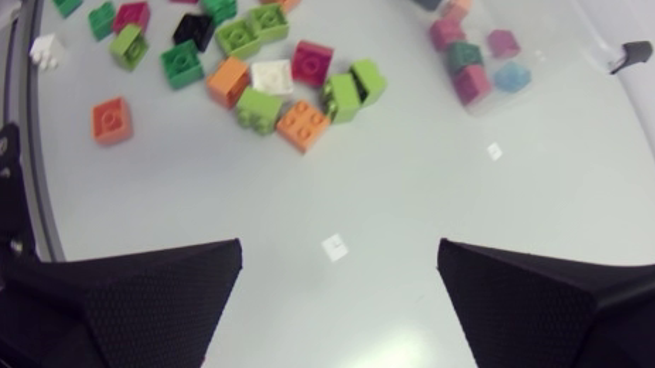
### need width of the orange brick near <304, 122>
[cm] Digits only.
3.1

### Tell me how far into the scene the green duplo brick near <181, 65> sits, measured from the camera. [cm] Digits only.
24.1

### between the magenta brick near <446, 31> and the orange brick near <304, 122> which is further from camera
magenta brick

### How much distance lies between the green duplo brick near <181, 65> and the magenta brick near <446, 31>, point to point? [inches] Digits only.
10.1

